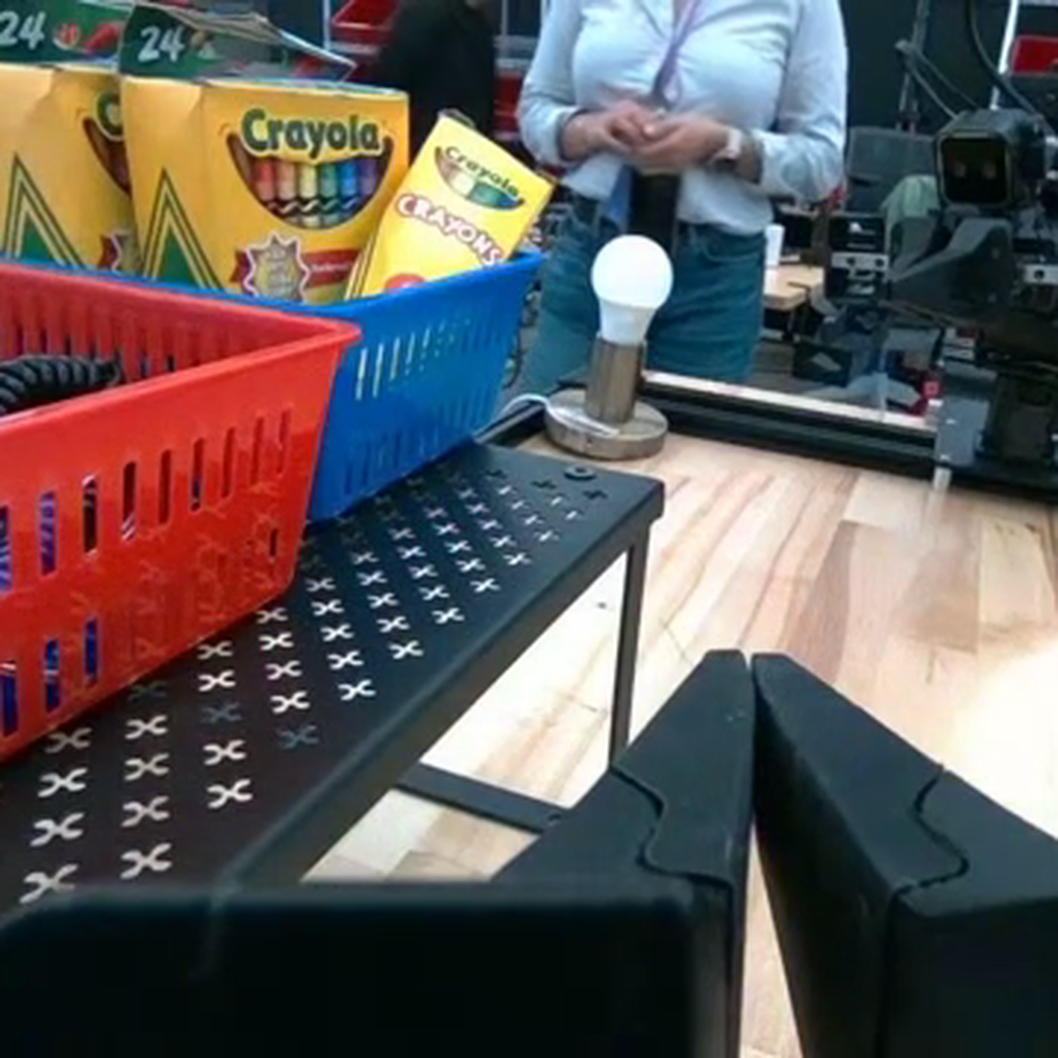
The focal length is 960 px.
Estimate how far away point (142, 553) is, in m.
0.151
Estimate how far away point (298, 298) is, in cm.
24.8
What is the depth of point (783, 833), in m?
0.088
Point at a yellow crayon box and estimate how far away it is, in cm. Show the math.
Pixel: (268, 160)
Opposite edges: (133, 187), (391, 195)
Apparent size = sqrt((391 - 133)^2 + (195 - 187)^2) = 258 px
Actual size ≈ 6.7 cm
Distance = focal length * actual size / apparent size = 960 * 6.7 / 258 = 24.9 cm
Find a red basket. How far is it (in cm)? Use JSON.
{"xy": [101, 512], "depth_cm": 13.9}
